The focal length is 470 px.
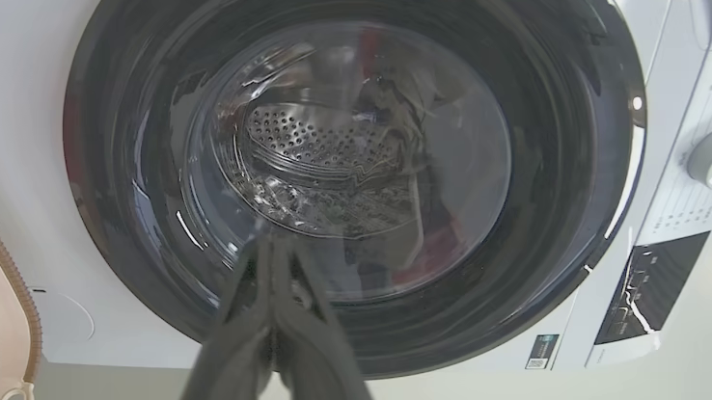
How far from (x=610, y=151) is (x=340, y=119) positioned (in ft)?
0.840

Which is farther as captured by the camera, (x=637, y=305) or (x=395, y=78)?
(x=637, y=305)

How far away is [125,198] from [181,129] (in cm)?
10.0

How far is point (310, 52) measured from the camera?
0.453m

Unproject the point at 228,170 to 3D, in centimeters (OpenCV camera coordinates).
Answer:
(-15.1, -3.6, 54.7)

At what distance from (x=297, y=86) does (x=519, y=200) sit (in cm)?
24.8

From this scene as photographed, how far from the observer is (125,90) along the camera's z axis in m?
0.445

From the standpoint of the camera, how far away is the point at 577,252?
1.695 ft

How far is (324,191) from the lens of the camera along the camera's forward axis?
0.568m

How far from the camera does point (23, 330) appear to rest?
1.653 feet

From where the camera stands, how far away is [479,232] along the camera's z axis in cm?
52.6

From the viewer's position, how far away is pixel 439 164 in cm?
51.0

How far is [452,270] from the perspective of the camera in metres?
0.552

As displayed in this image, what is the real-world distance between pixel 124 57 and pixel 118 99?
0.144 ft

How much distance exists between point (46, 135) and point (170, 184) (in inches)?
5.75

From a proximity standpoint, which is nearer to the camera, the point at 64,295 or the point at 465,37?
the point at 465,37

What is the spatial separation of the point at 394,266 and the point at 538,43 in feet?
0.924

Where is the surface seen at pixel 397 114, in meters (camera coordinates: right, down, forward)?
(0.039, -0.086, 0.490)

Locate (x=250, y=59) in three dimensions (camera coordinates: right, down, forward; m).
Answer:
(-0.103, -0.138, 0.454)

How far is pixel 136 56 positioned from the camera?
1.415 ft
